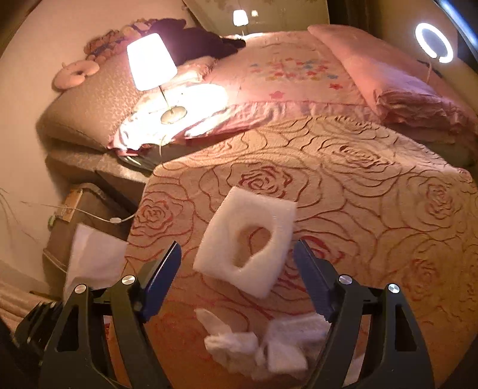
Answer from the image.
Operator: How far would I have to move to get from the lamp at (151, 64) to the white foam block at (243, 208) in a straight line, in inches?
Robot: 24.2 inches
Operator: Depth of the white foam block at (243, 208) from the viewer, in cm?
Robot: 14.9 centimeters
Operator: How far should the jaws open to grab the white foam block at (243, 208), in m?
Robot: 0.066 meters
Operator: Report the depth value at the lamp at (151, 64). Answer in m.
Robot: 0.446 meters
